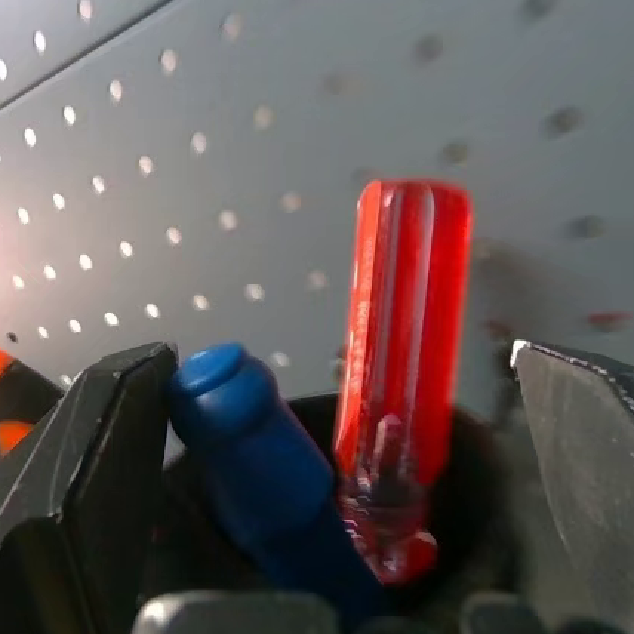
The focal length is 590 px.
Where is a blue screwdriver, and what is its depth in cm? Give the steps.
Pixel: (255, 464)
Edges: (218, 517), (329, 464)
Size in the image = √((329 - 218)² + (517 - 464)²) = 123 px
Physical size ≈ 2.2 cm
Distance = focal length × physical size / size in the image = 590 × 2.2 / 123 = 10.6 cm
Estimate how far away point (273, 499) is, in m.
0.099
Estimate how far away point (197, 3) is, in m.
0.181
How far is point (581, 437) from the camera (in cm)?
8.2
